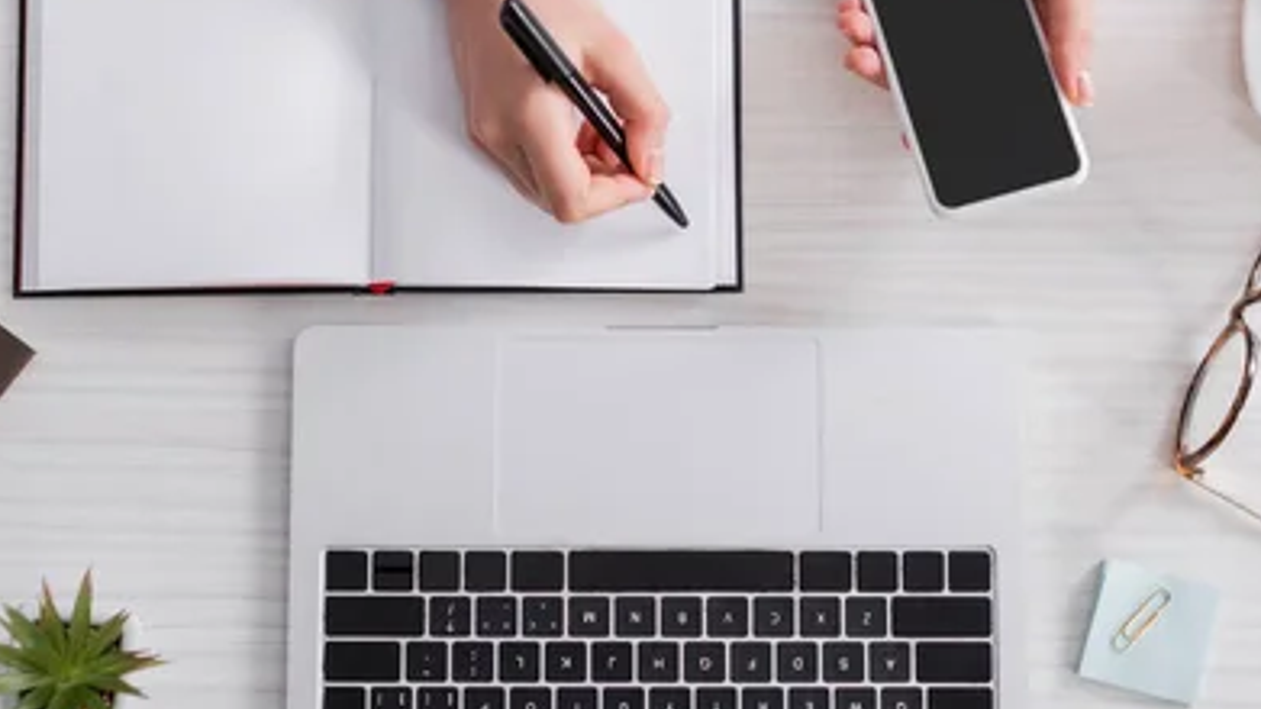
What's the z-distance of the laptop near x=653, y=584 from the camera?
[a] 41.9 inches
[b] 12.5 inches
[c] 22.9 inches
a

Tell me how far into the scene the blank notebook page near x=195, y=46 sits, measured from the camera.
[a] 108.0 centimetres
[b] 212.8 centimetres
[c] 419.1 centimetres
a

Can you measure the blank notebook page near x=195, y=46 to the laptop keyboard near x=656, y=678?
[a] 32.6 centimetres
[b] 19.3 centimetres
a

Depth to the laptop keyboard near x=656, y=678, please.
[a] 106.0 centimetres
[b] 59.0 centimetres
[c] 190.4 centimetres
a

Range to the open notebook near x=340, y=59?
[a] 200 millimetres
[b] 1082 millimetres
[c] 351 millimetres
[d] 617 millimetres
b

